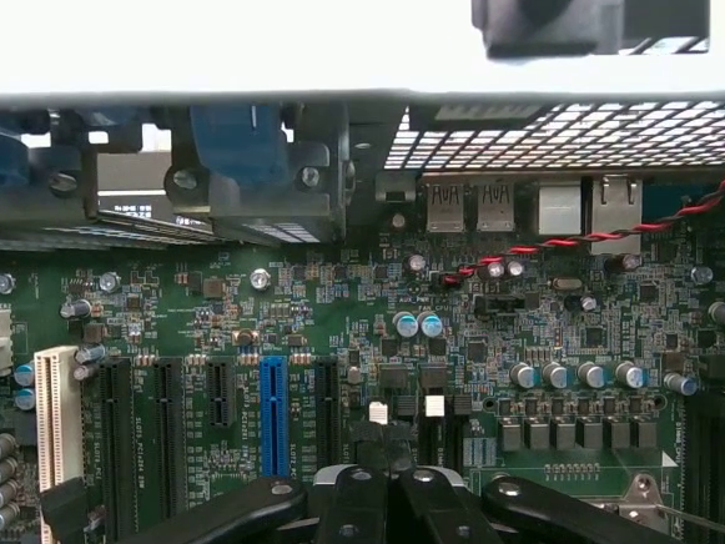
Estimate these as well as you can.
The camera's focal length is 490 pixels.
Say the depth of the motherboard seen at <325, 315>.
Measured from the camera, the motherboard seen at <325, 315> is 19.3 cm away.
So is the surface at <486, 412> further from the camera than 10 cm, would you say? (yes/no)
Yes
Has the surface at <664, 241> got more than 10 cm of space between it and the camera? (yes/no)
Yes
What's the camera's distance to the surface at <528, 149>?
The depth of the surface at <528, 149> is 13.1 cm.
